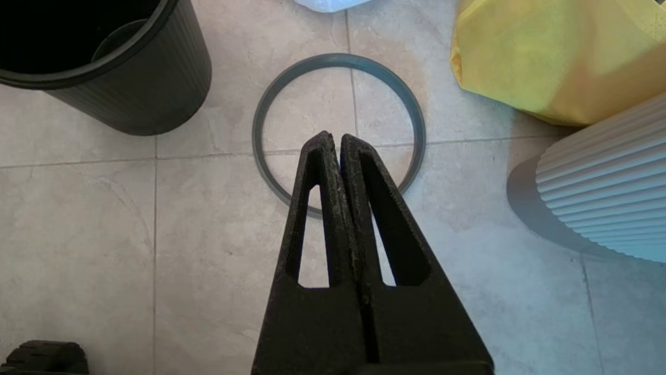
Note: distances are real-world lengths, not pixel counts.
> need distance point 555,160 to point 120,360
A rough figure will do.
0.62 m
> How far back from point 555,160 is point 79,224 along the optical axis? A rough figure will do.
0.10 m
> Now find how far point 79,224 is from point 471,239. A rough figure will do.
0.58 m
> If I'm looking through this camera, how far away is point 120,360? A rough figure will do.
0.61 m
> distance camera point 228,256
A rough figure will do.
0.64 m
